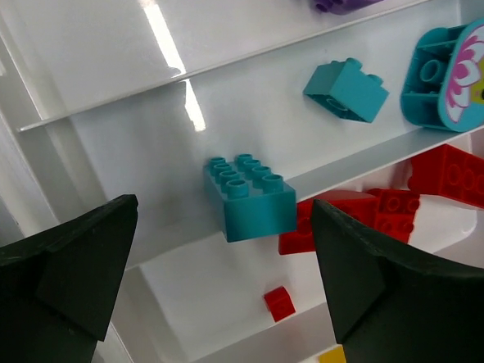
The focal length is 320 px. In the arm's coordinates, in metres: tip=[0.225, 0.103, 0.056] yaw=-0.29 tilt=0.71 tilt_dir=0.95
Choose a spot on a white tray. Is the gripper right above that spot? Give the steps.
White tray: pixel (79, 27)
Spot straight below the gripper: (221, 205)
Error right in the picture ≈ -0.061 m
Error up in the picture ≈ 0.083 m
Picture right, in the arm's axes = (cos(yaw), sin(yaw)) = (cos(-0.29), sin(-0.29)) = (0.958, -0.286)
Picture up, in the arm's axes = (-sin(yaw), cos(yaw)) = (0.286, 0.958)
Move = error right × picture right + error up × picture up = -0.061 × (0.958, -0.286) + 0.083 × (0.286, 0.958) = (-0.035, 0.097) m
Target = tip + move = (0.225, 0.103) + (-0.035, 0.097) = (0.190, 0.200) m
Length of the move = √((-0.035)² + 0.097²) = 0.103 m
Lined up (within 0.02 m)? 0.103 ≥ 0.02, so no
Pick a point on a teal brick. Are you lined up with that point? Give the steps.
Teal brick: pixel (247, 195)
Spot straight below the gripper: (221, 205)
Error right in the picture ≈ 0.008 m
Error up in the picture ≈ 0.009 m
Picture right, in the arm's axes = (cos(yaw), sin(yaw)) = (cos(-0.29), sin(-0.29)) = (0.958, -0.286)
Picture up, in the arm's axes = (-sin(yaw), cos(yaw)) = (0.286, 0.958)
Move = error right × picture right + error up × picture up = 0.008 × (0.958, -0.286) + 0.009 × (0.286, 0.958) = (0.010, 0.006) m
Target = tip + move = (0.225, 0.103) + (0.010, 0.006) = (0.235, 0.109) m
Length of the move = √(0.010² + 0.006²) = 0.012 m
Lined up (within 0.02 m)? 0.012 < 0.02, so yes
